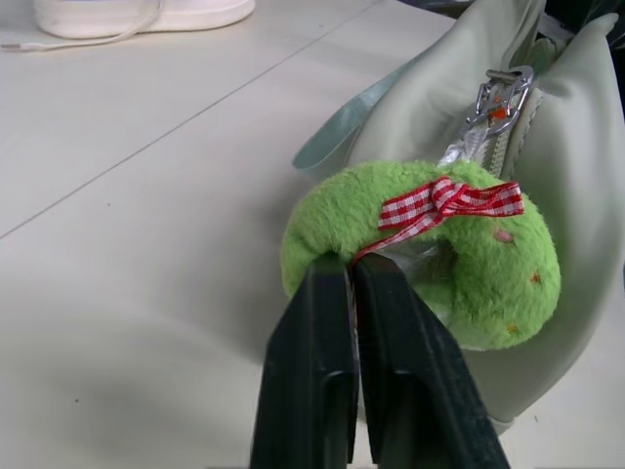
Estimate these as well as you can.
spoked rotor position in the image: not visible
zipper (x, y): [503, 131]
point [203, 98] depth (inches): 14.6
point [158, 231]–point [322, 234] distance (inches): 7.4
